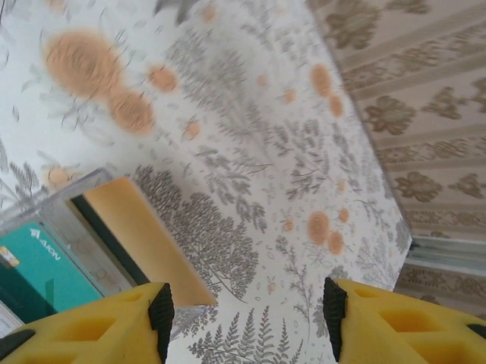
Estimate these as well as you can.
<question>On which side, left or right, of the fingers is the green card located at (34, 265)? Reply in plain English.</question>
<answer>To reach the green card located at (34, 265), the hand has to go left.</answer>
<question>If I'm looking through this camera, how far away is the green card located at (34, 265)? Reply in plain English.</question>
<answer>The camera sees the green card located at (34, 265) at a depth of 0.138 m.</answer>
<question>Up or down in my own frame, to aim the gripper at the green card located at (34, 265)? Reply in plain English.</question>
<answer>In the gripper frame, the vertical direction toward the green card located at (34, 265) is down.</answer>
